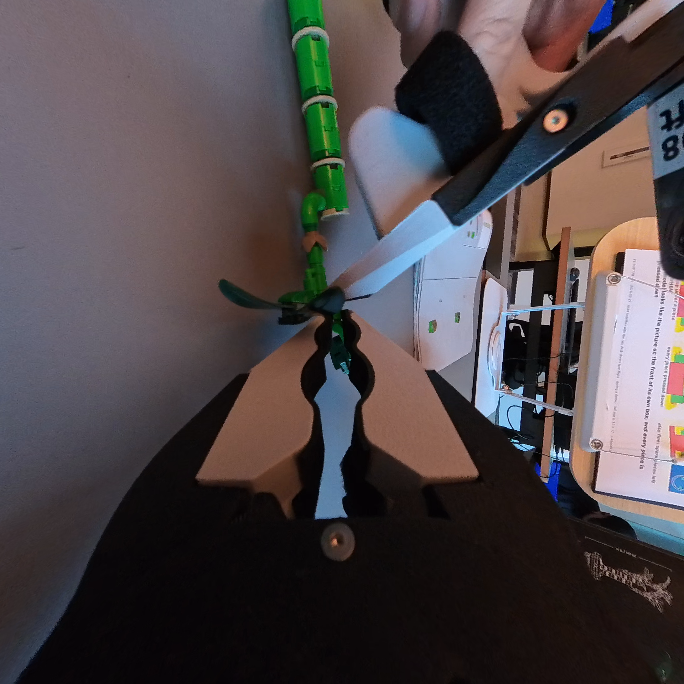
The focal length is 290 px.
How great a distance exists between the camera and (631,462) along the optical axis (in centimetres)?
33.0

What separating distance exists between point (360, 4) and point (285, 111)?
0.106m

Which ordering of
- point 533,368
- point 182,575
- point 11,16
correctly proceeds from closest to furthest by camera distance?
point 182,575
point 11,16
point 533,368

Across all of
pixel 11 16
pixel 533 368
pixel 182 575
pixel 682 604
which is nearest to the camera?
pixel 182 575

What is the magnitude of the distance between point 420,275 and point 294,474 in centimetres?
22.0

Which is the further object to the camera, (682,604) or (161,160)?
(682,604)

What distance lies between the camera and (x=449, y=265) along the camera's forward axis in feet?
0.975

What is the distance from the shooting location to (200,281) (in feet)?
0.373

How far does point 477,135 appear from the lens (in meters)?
0.099

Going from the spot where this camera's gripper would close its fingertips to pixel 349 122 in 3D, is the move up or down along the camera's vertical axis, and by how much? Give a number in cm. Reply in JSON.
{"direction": "up", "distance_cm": 11.9}

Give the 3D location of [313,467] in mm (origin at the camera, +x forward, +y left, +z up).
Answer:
(78, 8, -34)

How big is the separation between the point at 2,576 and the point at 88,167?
118 mm

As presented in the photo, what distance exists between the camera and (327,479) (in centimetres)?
18.3

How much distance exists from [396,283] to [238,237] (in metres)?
0.139

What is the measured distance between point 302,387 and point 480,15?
0.460ft

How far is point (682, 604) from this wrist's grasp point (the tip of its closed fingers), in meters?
0.379

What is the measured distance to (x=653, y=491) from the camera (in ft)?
1.068

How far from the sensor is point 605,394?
32.9 cm

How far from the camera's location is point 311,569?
0.047m

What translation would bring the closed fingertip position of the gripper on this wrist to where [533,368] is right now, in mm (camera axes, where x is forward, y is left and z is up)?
(1288, -965, -148)

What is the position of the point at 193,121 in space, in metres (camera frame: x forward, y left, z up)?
(0.107, 0.055, 0.082)

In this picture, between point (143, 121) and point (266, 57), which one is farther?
point (266, 57)

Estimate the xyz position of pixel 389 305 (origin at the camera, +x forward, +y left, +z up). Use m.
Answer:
(0.225, -0.037, 0.028)

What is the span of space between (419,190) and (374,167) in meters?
0.020

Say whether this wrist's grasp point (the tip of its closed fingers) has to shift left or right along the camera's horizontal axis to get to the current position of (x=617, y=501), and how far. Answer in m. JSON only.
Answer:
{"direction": "right", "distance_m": 0.324}

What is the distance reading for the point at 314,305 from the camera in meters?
0.118

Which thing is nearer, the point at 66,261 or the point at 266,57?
the point at 66,261
